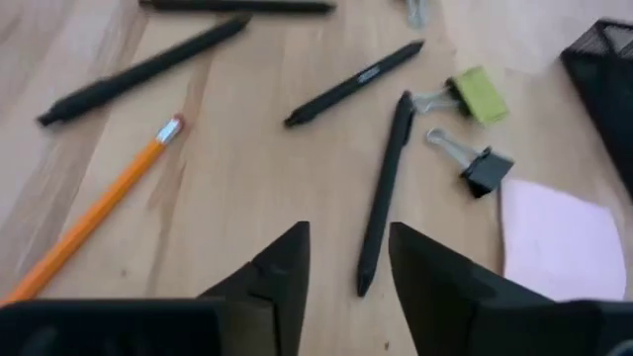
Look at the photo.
Across and up/down, how far is the orange pencil from where the TCP is pointing (cm)? Answer: left: 13.1 and down: 3.1
Work out how far left or right the slim black pen seen at (95,94) is from the claw. I need it in cm. Answer: left: 13.6
If I want the jaws centered on the slim black pen seen at (95,94) vertically in the wrist view, how far up or down do I go (cm)? Answer: up: 3.8
Tell the distance of the fingers tips to the black binder clip seen at (487,167). I need it in cm. Answer: 13.8
Is the orange pencil still farther away than 4 cm along the line the tool tip is pointing? Answer: no
